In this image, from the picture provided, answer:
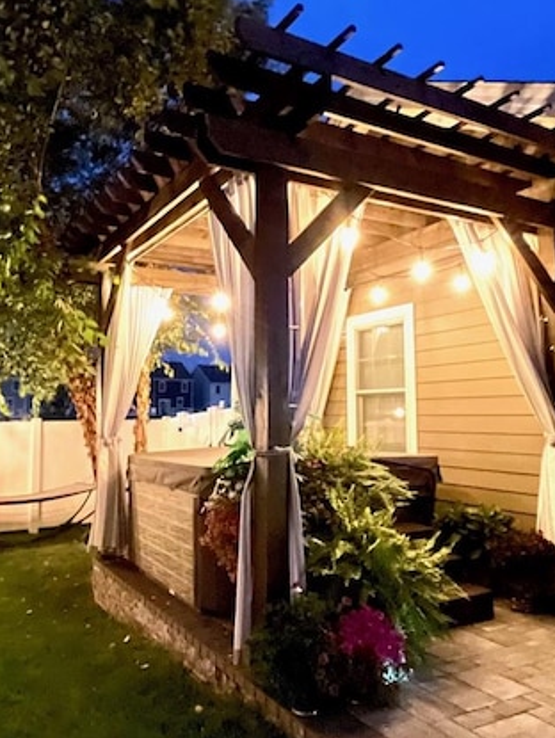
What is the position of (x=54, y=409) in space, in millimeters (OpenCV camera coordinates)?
(-7831, 1414, 23352)

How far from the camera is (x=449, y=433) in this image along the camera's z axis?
6.26m

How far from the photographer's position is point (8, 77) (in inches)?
247

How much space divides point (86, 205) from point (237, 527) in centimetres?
324

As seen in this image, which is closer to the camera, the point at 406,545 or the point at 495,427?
the point at 406,545

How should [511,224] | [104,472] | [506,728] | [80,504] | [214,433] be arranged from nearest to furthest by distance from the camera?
[506,728] < [511,224] < [104,472] < [80,504] < [214,433]

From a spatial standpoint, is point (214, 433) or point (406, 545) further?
point (214, 433)

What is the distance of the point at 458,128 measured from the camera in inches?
178

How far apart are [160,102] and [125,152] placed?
58.5 inches

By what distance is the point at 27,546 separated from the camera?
7.94 meters

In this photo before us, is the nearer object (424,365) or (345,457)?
(345,457)

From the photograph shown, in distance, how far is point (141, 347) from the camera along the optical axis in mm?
6203

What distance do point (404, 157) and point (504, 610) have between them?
3.29 metres

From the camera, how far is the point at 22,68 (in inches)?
288

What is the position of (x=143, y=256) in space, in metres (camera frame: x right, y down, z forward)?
(-1.23, -1.03, 6.11)

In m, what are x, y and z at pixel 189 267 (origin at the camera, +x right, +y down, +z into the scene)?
(-0.87, -1.00, 6.57)

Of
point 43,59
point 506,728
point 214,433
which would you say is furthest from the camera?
point 214,433

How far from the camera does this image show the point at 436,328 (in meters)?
6.40

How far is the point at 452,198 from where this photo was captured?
4.69 meters

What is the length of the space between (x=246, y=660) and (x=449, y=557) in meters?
2.06

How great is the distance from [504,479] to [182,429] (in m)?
5.80

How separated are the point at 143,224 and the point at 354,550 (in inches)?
122

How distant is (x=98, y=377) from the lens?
653 cm
